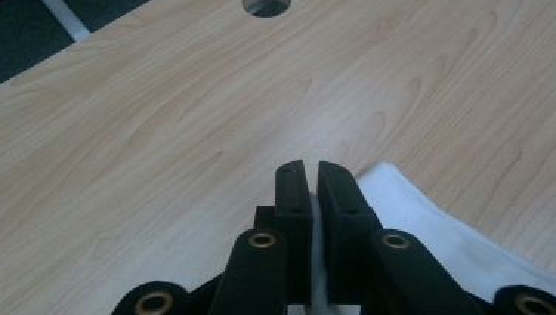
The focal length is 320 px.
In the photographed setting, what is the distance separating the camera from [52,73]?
11.38 inches

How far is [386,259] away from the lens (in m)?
0.061

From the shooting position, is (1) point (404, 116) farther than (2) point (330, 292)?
Yes

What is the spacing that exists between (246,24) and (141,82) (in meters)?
0.112

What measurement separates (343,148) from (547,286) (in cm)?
15.1

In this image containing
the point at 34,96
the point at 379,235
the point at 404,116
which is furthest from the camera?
the point at 34,96

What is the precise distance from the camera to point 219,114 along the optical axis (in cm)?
26.2

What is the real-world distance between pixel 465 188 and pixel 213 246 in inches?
7.06

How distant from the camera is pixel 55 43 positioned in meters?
1.294

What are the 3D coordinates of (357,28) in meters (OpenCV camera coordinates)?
(0.074, -0.120, 0.301)

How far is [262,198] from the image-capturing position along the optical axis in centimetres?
22.7

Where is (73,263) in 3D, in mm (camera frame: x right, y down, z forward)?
(-136, 71, 211)

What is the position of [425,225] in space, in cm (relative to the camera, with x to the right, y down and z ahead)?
(9.8, 4.5, 21.2)

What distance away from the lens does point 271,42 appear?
0.973 feet

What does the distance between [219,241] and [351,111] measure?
0.142 metres

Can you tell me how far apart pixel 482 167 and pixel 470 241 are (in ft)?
0.195

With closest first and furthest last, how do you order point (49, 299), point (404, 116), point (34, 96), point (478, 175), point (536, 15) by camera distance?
point (49, 299), point (478, 175), point (404, 116), point (34, 96), point (536, 15)

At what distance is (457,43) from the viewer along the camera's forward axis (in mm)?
288

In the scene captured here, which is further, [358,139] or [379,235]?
[358,139]

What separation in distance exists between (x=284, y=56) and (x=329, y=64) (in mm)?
40

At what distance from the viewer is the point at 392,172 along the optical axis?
0.751 feet

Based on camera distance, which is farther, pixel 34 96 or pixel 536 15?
pixel 536 15

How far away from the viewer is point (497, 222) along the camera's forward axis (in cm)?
21.4
